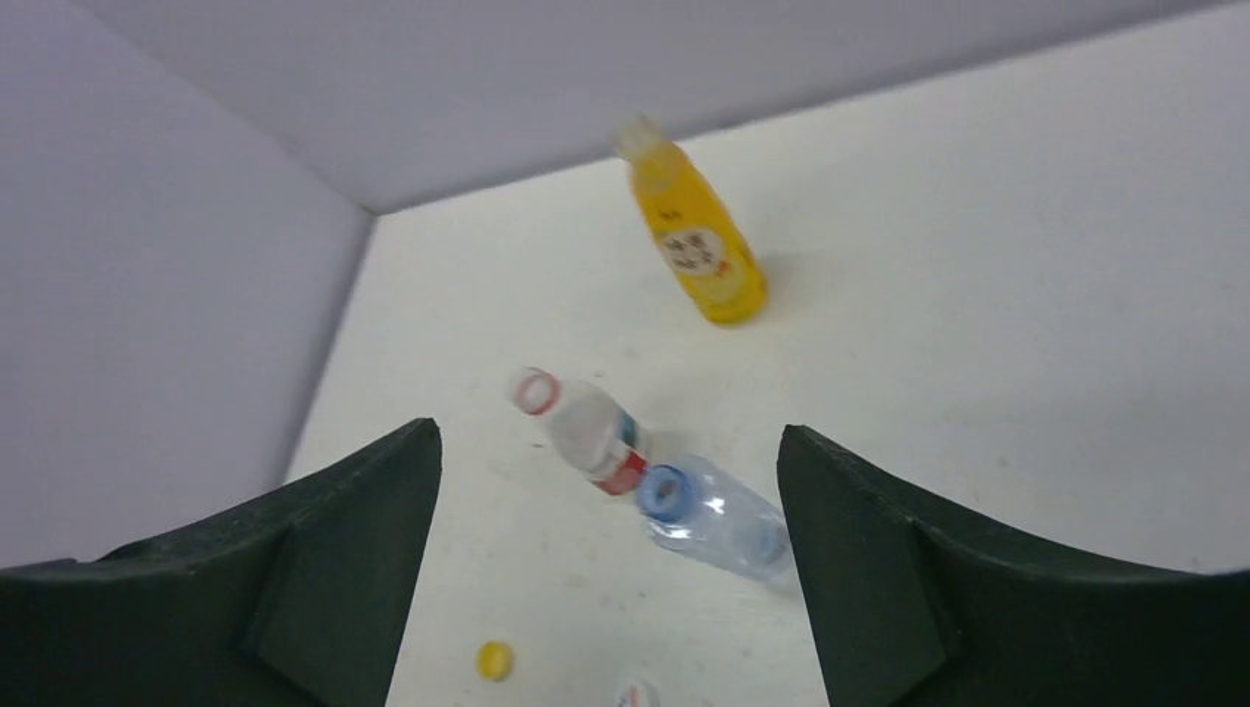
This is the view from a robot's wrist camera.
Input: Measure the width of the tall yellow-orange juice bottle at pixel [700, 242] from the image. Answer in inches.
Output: 2.2 in
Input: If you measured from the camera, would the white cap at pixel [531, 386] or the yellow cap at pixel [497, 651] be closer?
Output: The white cap
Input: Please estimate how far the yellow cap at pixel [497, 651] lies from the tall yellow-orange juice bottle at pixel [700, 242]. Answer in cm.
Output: 38.8 cm
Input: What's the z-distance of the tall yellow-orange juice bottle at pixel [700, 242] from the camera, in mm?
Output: 482 mm
